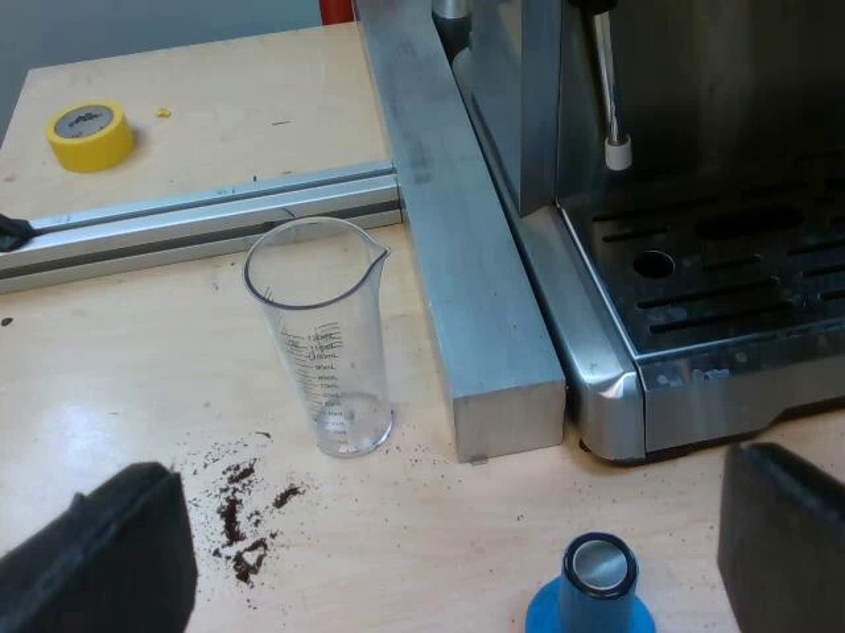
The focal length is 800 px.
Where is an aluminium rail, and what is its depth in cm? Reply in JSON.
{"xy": [462, 251], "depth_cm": 41.3}
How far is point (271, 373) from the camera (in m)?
0.434
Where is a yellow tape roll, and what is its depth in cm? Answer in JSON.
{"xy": [90, 136], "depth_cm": 56.7}
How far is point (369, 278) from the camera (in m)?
0.313
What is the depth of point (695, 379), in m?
0.343
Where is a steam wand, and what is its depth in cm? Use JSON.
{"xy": [608, 94], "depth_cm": 37.2}
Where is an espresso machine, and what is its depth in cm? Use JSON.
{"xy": [621, 383], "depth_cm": 34.2}
